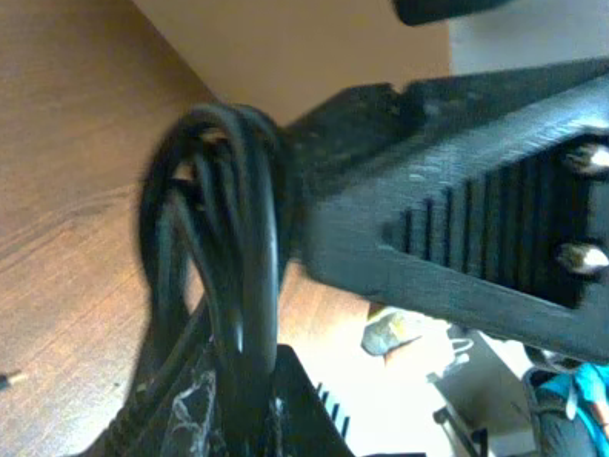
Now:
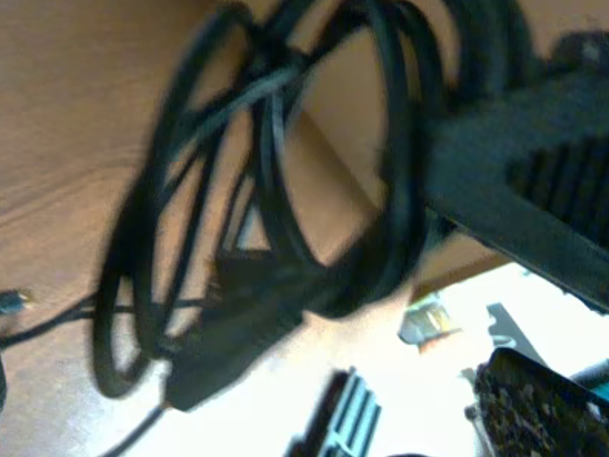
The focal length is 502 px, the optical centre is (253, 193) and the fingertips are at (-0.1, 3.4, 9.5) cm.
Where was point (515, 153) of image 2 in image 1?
[387, 216]
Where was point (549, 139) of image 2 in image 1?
[413, 197]
